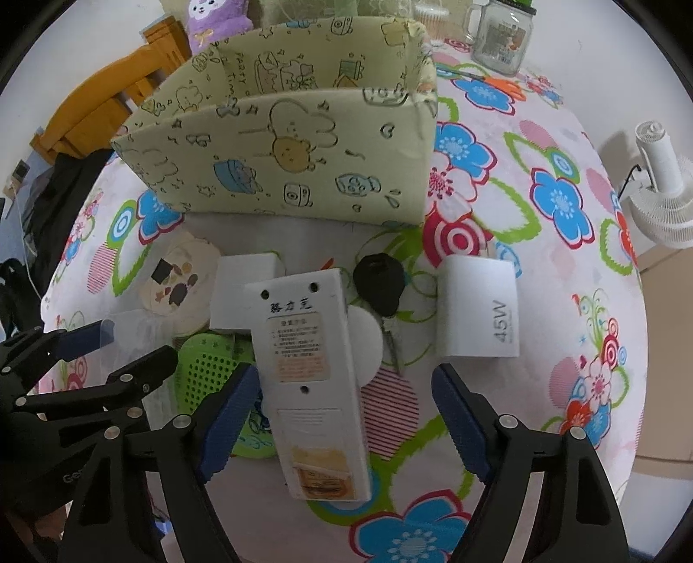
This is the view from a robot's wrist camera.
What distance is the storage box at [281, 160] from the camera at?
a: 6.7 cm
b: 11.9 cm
b

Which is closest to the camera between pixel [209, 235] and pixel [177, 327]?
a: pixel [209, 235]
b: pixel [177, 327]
b

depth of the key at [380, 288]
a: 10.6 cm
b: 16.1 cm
b

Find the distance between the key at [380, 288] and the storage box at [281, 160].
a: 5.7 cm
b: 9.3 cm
b

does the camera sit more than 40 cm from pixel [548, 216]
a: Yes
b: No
b

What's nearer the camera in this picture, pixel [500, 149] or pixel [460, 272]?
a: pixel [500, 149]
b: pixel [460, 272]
b

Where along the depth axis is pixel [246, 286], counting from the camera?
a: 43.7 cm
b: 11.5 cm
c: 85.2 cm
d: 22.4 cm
b

